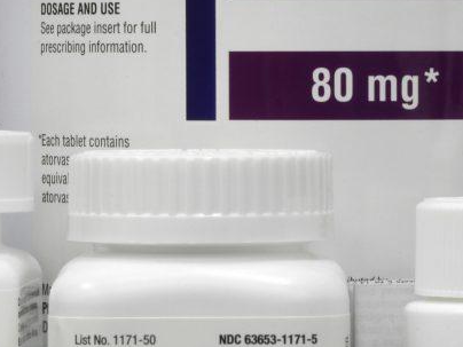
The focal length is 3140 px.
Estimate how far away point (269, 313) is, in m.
0.56
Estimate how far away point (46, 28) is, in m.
0.63
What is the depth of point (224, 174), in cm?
56.2
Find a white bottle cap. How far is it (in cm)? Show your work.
Location: (199, 196)
Edges: (68, 198), (329, 196)
Size in the image = √((329 - 68)² + (198 - 196)²) = 261 px
Real size ≈ 4.7 cm
Depth = focal length · real size / size in the image = 3140 · 4.7 / 261 = 56.5 cm
